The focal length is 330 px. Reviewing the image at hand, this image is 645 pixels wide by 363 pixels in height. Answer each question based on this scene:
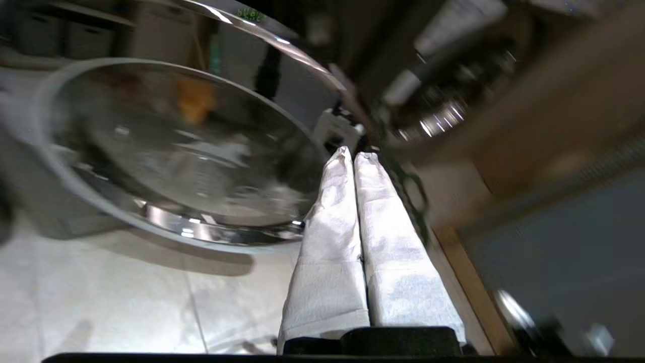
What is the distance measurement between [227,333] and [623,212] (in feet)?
4.220

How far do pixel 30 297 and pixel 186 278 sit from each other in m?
0.359

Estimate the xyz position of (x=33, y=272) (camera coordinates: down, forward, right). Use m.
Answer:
(0.224, 0.838, -0.737)

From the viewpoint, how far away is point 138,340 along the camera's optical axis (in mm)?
855

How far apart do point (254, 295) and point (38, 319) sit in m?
0.531

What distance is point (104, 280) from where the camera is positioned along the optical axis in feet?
2.925

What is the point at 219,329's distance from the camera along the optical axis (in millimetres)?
945

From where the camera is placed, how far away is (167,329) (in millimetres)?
892

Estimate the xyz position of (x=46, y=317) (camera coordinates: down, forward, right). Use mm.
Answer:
(325, 805, -676)

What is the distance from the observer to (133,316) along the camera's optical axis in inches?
34.48

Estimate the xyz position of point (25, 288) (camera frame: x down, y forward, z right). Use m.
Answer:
(0.257, 0.817, -0.738)

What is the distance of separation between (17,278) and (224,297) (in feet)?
1.673

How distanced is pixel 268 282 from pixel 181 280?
0.867ft

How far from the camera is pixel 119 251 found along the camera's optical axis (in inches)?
37.05

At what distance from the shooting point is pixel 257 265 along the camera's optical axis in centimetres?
108.7

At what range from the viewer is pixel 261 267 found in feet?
3.571

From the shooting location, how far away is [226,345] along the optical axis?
92.6 centimetres
